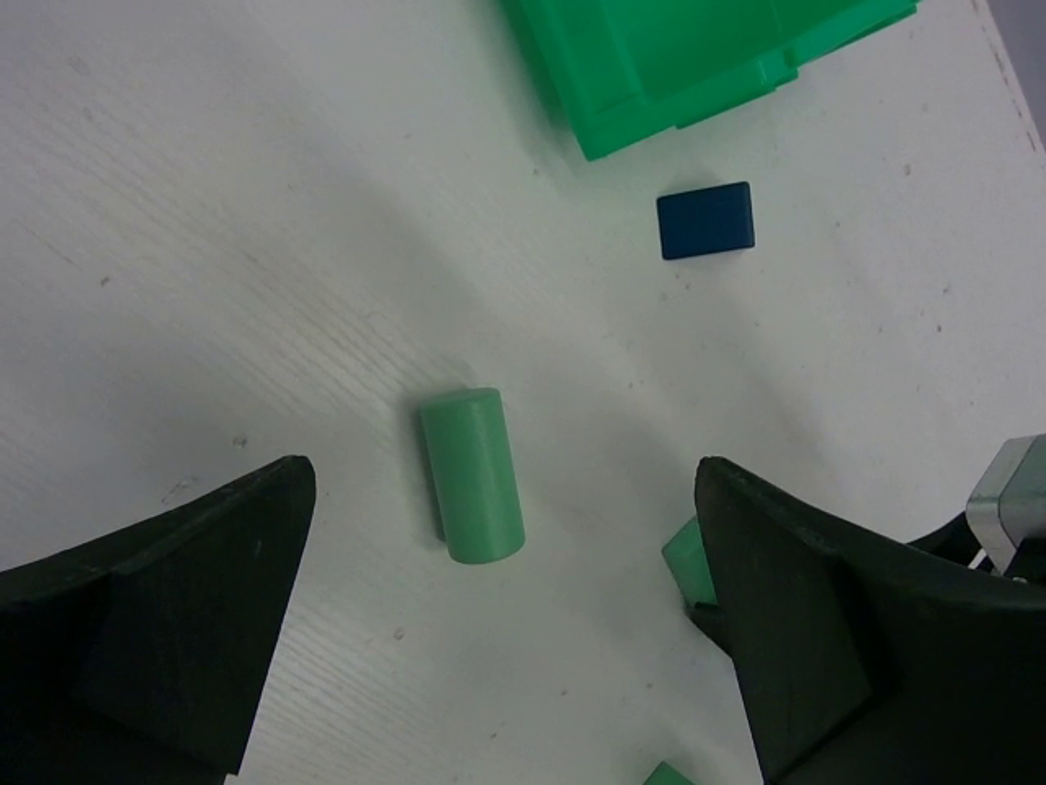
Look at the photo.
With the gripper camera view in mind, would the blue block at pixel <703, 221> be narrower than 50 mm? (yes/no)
yes
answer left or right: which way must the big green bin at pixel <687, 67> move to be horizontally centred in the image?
left
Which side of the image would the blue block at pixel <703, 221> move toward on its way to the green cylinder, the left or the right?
left
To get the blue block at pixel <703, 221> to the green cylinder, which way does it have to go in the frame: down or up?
down
